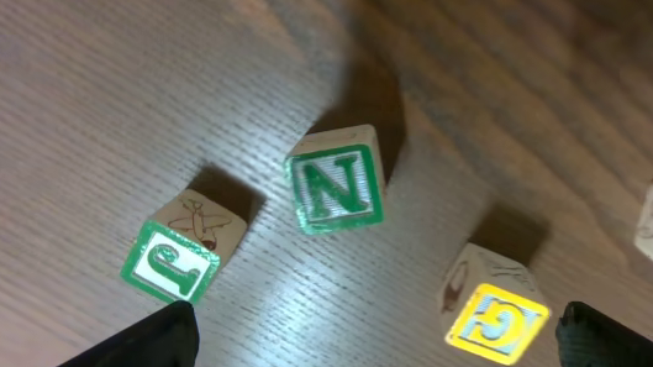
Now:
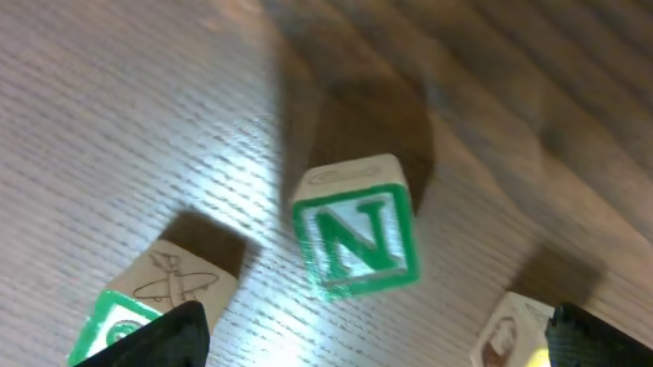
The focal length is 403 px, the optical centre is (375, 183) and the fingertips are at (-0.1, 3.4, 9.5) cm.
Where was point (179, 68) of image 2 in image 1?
[203, 53]
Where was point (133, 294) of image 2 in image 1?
[168, 225]
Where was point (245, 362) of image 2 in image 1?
[252, 292]
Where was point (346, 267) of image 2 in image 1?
[326, 209]
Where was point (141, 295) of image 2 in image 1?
[173, 226]
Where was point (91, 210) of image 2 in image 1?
[135, 164]
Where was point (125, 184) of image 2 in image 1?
[161, 144]
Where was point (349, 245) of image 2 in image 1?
[329, 192]
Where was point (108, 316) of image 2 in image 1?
[149, 240]
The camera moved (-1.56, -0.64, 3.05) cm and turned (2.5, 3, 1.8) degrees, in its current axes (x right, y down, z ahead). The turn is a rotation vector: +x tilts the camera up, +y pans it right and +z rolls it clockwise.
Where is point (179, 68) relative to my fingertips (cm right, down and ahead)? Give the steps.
Match in image 1: (203, 53)
Lens distortion: small
With the camera's turn undone = (203, 53) rotated by (-2.5, -3, -1.8) degrees = (176, 75)
Parallax in y = 75 − 68 = 7 px, too small to triangulate
Depth by eye ≈ 11.7 cm
Right of the camera = (x − centre x) × depth / focal length = (179 − 375) × 11.7 / 403 = -5.7 cm
Down from the camera = (y − centre y) × depth / focal length = (68 − 183) × 11.7 / 403 = -3.3 cm
Offset = (right, down, depth) − fingertips = (-5.7, -3.3, 11.7) − (-0.1, 3.4, 9.5) = (-5.6, -6.7, 2.2) cm
Between the fingers? no
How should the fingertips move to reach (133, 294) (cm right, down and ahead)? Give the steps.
Match in image 1: (168, 225)
Lens distortion: small
With the camera's turn undone = (168, 225) rotated by (-2.5, -3, -1.8) degrees = (141, 251)
Parallax in y = 251 − 294 = -43 px
Pixels from centre = 251 − 183 = 68 px
Depth = (focal length × move down − pixels from centre × move ahead) / parallax = (403 × (-0.64) − 68 × 3.05) / (-43) = (-257.92 − 207.4) / (-43) = -465.32 / (-43) = 10.8 cm
Right of the camera = (x − centre x) × depth / focal length = (133 − 375) × 10.8 / 403 = -6.5 cm
Down from the camera = (y − centre y) × depth / focal length = (294 − 183) × 10.8 / 403 = 3.0 cm
Offset = (right, down, depth) − fingertips = (-6.5, 3.0, 10.8) − (-0.1, 3.4, 9.5) = (-6.4, -0.4, 1.3) cm
Between the fingers? no
